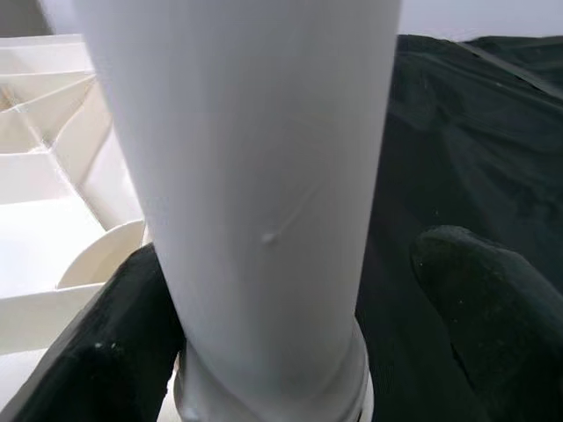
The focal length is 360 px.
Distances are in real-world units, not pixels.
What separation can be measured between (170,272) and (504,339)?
6.0 centimetres

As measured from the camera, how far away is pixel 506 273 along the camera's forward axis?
67mm

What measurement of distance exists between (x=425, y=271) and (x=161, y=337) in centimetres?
6.3

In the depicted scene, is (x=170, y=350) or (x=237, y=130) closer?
(x=237, y=130)

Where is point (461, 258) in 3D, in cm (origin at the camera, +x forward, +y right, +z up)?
(7.7, 3.9, -1.1)

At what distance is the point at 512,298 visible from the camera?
63mm

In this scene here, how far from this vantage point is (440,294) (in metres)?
0.08

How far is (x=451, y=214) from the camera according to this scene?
259 millimetres

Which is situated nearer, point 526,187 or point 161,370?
point 161,370

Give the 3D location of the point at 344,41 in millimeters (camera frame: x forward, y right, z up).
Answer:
(40, 7, 18)

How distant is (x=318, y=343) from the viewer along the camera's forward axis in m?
0.06

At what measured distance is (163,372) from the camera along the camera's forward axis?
64 mm

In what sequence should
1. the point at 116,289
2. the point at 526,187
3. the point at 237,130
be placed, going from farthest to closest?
the point at 526,187 > the point at 116,289 > the point at 237,130

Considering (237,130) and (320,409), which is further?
(320,409)

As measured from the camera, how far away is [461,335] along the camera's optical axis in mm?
76

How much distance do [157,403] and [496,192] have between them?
0.29m

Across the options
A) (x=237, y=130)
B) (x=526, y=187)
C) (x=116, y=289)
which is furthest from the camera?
(x=526, y=187)

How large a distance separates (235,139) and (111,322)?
0.127 feet

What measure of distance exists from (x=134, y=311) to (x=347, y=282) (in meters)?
0.04

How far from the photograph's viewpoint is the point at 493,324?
0.07m

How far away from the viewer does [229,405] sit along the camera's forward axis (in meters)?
0.07

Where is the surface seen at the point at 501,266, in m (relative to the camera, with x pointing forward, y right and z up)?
(0.069, 0.043, -0.012)
